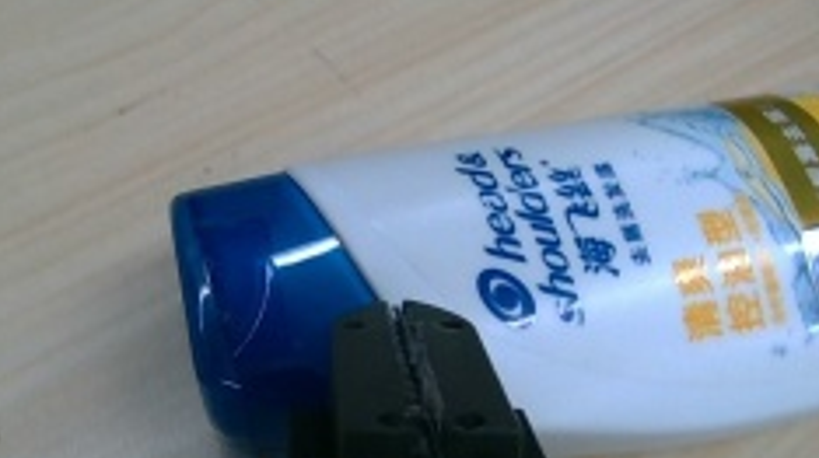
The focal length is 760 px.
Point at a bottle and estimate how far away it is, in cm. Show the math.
Pixel: (719, 267)
Edge pixels: (616, 121), (664, 446)
Apparent size = sqrt((664 - 616)^2 + (446 - 121)^2) = 329 px
Physical size: about 5.8 cm
Depth = focal length * physical size / apparent size = 760 * 5.8 / 329 = 13.4 cm
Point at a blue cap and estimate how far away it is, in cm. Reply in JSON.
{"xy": [271, 274], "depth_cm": 11.9}
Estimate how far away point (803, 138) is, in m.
0.13
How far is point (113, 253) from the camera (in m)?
0.16
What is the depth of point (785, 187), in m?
0.13
